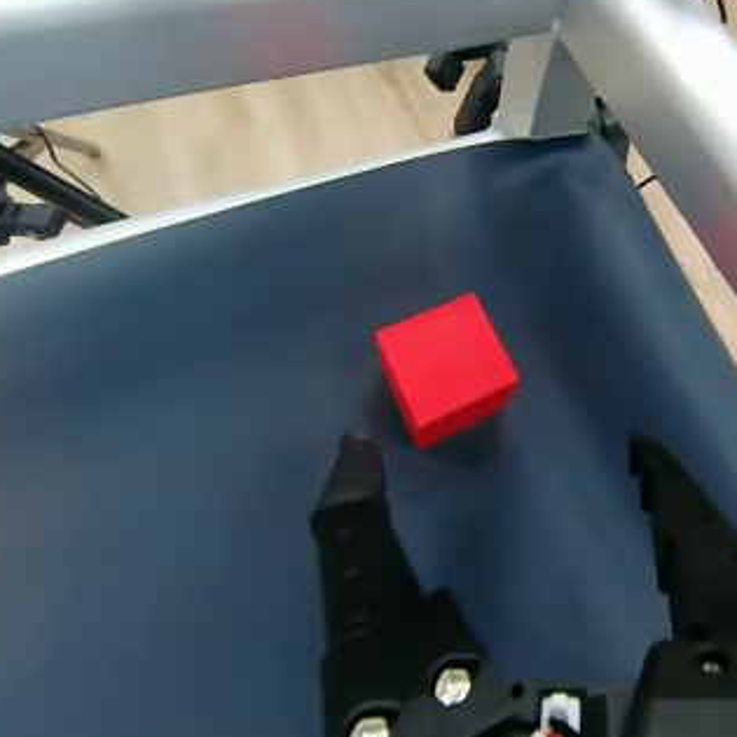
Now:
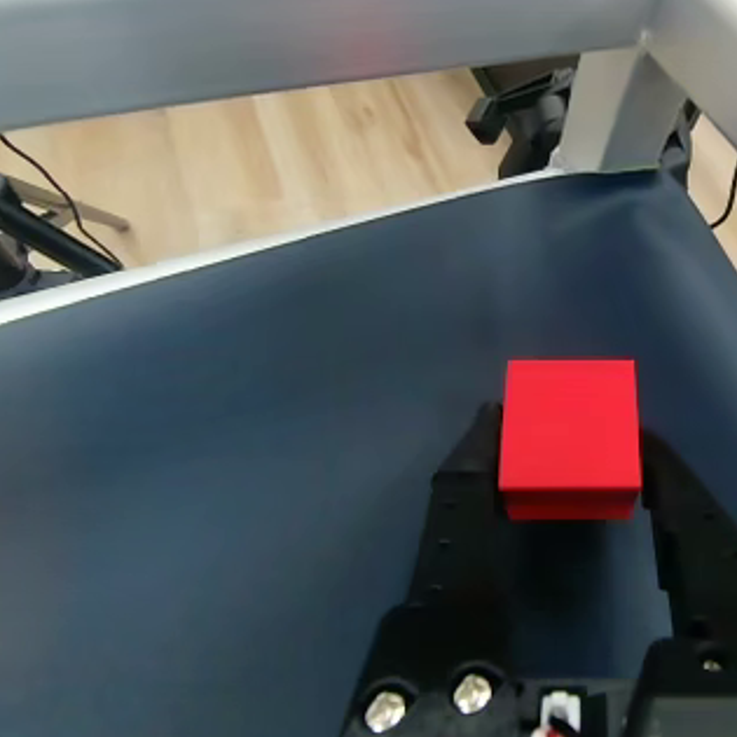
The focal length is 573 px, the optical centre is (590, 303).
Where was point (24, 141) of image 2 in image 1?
out of view
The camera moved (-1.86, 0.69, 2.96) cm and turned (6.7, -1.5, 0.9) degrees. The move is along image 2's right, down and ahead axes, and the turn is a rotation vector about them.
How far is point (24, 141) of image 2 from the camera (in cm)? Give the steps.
Match in image 1: out of view, so can't triangulate
Estimated depth ≈ 128.9 cm
